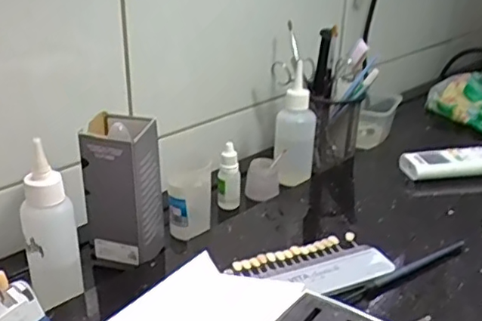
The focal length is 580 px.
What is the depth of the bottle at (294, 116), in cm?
67.0
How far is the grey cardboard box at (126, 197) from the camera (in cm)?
53.1
